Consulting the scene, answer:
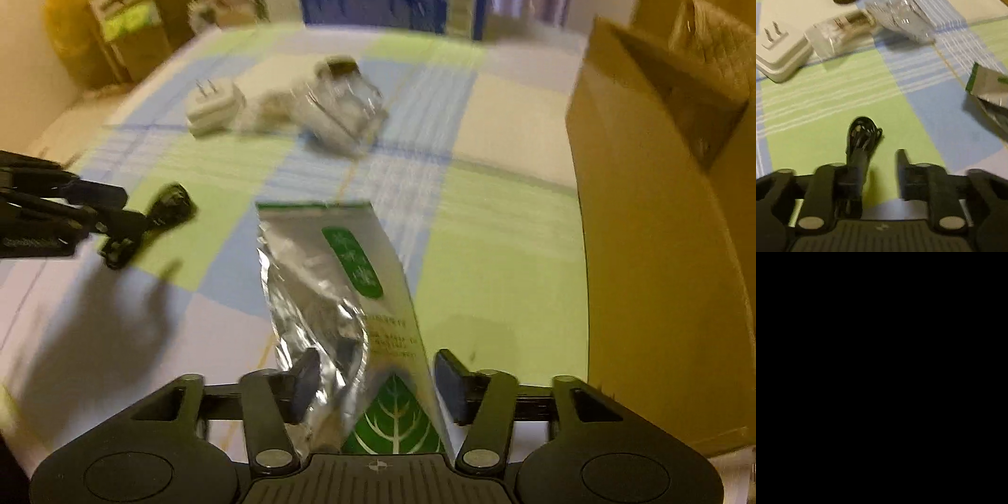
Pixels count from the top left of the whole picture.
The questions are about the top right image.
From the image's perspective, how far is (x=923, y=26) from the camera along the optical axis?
0.835 feet

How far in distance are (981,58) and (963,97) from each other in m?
0.073

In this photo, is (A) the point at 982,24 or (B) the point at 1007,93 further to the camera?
(A) the point at 982,24

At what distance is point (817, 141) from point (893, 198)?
0.086 meters

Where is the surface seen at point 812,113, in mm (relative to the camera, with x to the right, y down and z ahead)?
(-70, -12, 234)

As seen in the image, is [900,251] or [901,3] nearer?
[900,251]

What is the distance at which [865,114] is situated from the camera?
0.778 feet

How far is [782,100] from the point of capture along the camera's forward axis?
0.239 m

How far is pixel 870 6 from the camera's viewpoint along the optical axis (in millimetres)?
262

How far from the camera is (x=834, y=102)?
0.792 ft

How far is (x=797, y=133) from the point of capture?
8.79 inches

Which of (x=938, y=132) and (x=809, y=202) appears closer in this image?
(x=809, y=202)

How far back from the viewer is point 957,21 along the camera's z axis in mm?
312

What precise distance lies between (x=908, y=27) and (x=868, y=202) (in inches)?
7.32

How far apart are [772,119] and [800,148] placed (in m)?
0.046

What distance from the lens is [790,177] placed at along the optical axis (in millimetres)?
90

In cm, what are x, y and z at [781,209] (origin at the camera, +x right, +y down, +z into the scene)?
(-3.4, 3.0, 7.5)
